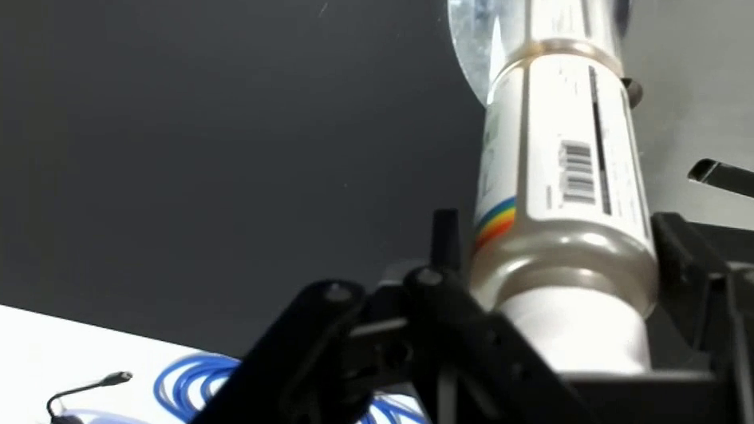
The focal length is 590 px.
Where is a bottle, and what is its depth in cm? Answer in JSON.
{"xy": [565, 270], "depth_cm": 13.4}
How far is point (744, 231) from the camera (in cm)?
27.0
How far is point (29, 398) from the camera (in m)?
0.570
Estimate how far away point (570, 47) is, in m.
0.179
